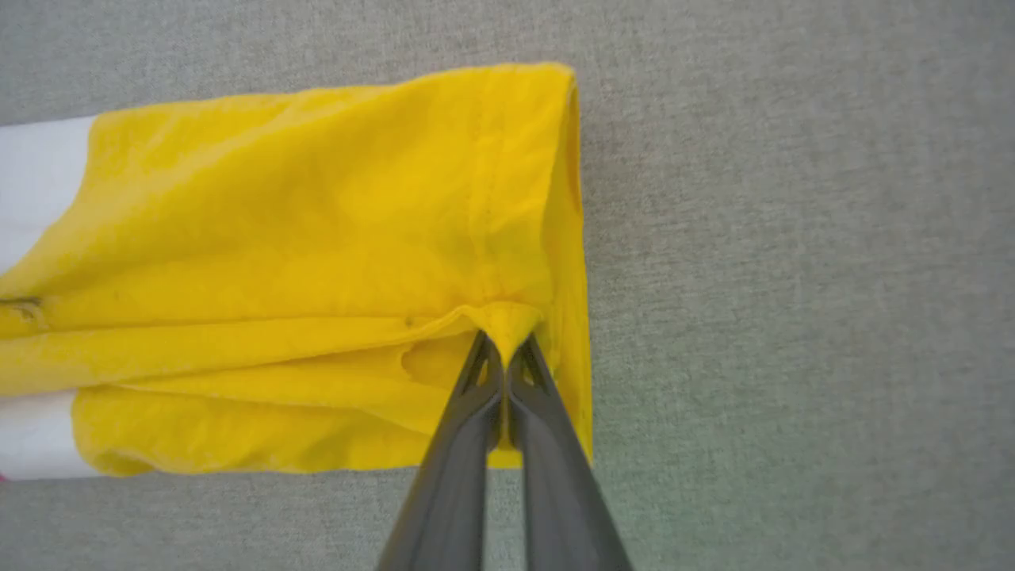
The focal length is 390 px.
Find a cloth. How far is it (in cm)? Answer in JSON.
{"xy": [273, 268], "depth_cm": 9.9}
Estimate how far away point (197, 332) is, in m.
0.102
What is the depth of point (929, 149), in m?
0.099
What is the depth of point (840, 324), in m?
0.098
